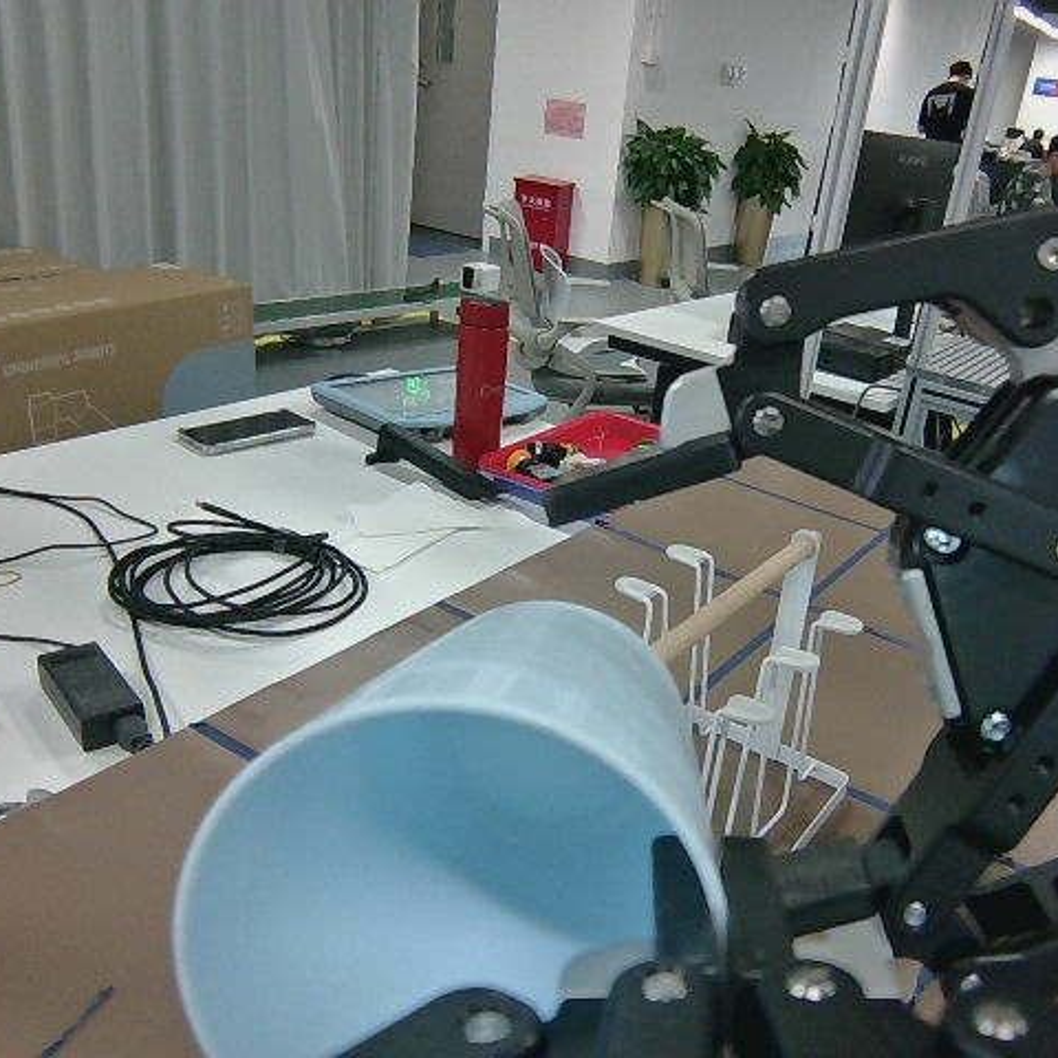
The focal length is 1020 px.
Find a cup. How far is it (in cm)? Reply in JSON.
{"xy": [448, 836], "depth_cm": 19.8}
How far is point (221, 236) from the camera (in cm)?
397.0
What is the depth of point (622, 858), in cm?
20.1
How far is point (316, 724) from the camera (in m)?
0.146
